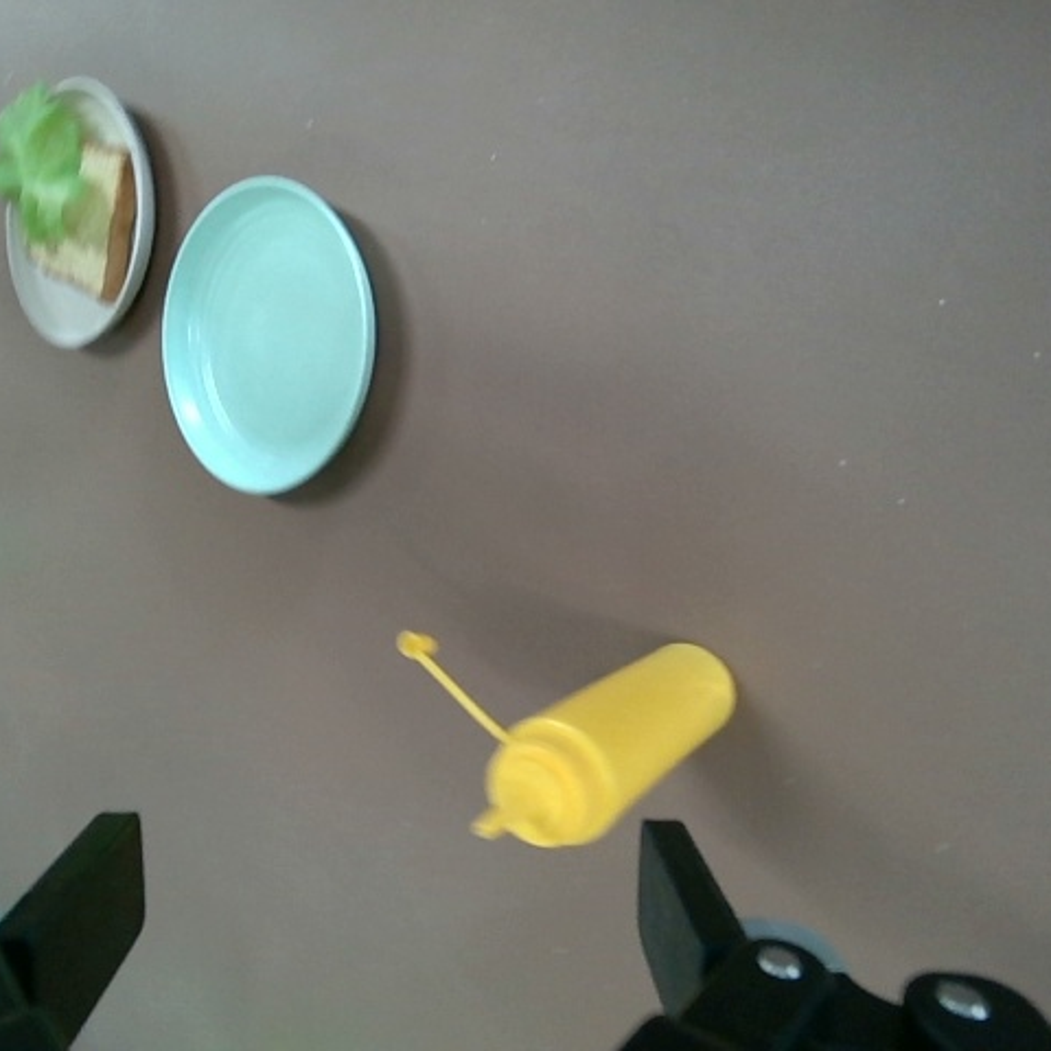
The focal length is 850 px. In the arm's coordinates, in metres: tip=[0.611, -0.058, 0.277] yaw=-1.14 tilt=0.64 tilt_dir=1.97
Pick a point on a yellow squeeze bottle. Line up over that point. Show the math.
Yellow squeeze bottle: pixel (576, 760)
Going straight down, the gripper lands at: (788, 607)
Error right in the image ≈ -0.034 m
Error up in the image ≈ -0.035 m
Image right, in the arm's axes = (cos(yaw), sin(yaw)) = (cos(-1.14), sin(-1.14)) = (0.418, -0.909)
Image up, in the arm's axes = (-sin(yaw), cos(yaw)) = (0.909, 0.418)
Move = error right * image right + error up * image up = -0.034 * (0.418, -0.909) + (-0.035) * (0.909, 0.418) = (-0.046, 0.016) m
Goal = tip + move = (0.611, -0.058) + (-0.046, 0.016) = (0.565, -0.042) m
Length of the move = sqrt((-0.046)^2 + 0.016^2) = 0.049 m
Lined up before the move (within 0.02 m)? 0.049 >= 0.02, so no
